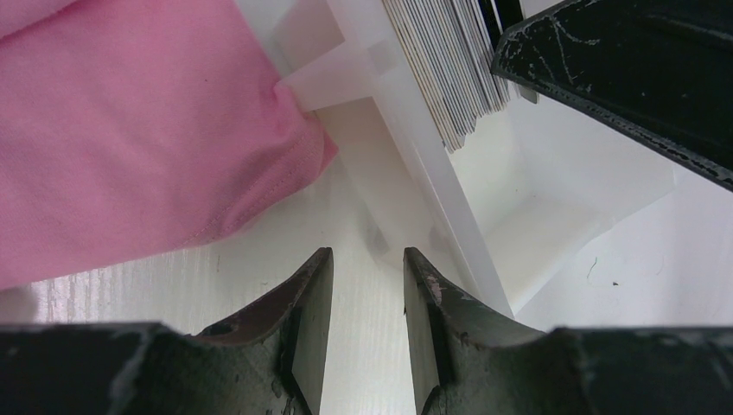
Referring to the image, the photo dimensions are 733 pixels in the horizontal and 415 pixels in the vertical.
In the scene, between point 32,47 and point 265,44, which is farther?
point 265,44

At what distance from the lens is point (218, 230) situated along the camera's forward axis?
14.1 centimetres

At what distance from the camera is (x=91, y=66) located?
122mm

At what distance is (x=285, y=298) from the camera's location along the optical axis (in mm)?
92

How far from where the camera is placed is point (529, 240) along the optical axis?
0.689ft

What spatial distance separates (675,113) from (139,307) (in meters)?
0.180

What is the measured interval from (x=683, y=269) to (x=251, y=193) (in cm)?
39.6

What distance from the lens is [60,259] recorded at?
0.119 meters

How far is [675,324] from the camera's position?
35.3 cm

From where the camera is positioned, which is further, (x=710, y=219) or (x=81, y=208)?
(x=710, y=219)

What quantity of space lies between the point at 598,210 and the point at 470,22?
0.509ft

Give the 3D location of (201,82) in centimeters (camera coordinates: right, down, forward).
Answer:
(-6.4, -4.7, 13.8)

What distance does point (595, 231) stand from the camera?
0.208 m

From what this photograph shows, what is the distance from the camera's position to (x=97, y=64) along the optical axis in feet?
0.402

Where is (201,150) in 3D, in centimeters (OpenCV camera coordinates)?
(-6.4, -2.2, 13.9)

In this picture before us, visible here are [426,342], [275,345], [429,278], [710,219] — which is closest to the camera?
[275,345]

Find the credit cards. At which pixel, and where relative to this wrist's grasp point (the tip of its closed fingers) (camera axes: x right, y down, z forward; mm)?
[442, 60], offset (23, -63, -38)

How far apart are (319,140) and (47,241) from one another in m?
0.099
